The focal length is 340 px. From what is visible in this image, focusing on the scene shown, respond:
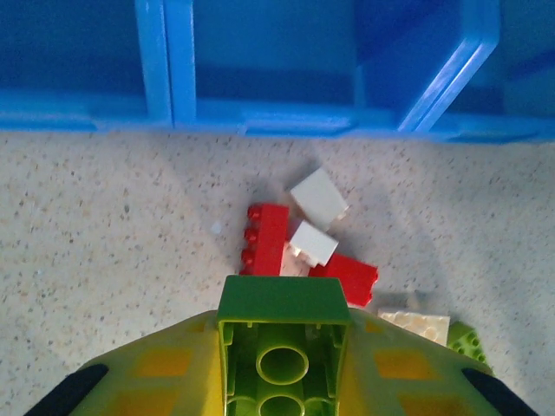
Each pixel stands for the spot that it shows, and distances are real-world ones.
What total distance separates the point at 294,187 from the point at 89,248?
0.486 ft

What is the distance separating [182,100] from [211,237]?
0.108 metres

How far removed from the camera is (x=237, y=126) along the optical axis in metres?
0.198

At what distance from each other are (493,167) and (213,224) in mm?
261

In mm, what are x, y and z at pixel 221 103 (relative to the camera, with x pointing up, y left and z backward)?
(60, 32, -193)

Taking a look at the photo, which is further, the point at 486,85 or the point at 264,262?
the point at 486,85

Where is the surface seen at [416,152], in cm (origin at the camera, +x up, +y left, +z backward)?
(4.8, -12.0, -29.1)

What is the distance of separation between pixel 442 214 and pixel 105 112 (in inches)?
10.76

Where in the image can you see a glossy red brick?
[267, 237]

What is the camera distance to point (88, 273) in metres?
0.229

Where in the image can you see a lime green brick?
(284, 300)

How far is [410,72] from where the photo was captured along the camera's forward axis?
208 mm

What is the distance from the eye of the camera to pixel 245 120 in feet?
0.649

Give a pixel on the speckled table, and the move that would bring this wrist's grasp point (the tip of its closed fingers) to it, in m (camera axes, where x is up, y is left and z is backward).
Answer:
(105, 217), offset (0.027, 0.120, -0.138)

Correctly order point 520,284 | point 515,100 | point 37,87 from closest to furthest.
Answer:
point 37,87 → point 515,100 → point 520,284

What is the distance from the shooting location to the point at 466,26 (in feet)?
0.552

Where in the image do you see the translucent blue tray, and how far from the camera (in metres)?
(261,117), 0.201 metres

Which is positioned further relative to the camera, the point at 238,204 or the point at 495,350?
the point at 495,350

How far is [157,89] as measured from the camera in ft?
0.543

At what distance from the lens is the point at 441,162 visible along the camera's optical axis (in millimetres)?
298

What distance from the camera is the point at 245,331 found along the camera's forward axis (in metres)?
0.077
